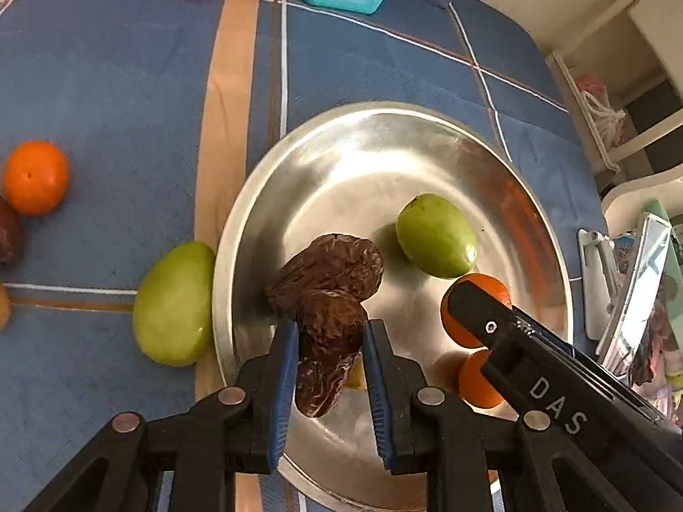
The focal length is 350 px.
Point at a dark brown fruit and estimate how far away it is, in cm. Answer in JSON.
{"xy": [347, 263], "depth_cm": 15.4}
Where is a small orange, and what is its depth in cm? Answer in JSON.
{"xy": [34, 175], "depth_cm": 11.6}
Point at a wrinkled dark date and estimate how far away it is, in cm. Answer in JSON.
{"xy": [331, 317], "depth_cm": 11.8}
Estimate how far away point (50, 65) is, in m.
0.150
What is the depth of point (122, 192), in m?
0.153
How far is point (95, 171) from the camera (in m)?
0.149
